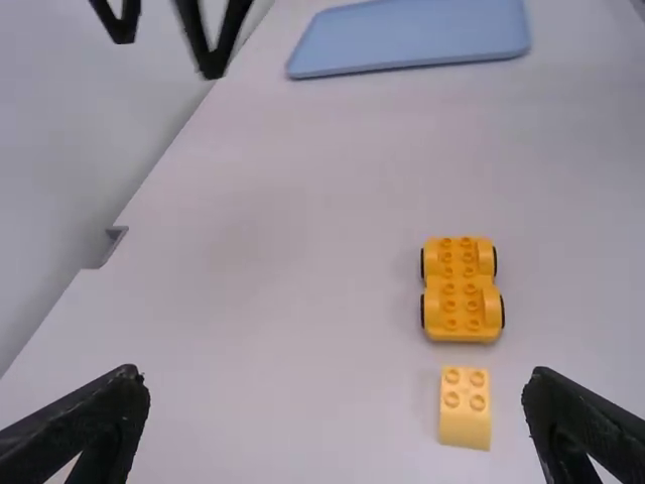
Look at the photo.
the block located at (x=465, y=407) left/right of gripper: Right
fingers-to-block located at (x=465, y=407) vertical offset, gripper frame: 13.6 centimeters down
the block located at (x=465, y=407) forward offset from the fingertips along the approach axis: 11.4 centimeters
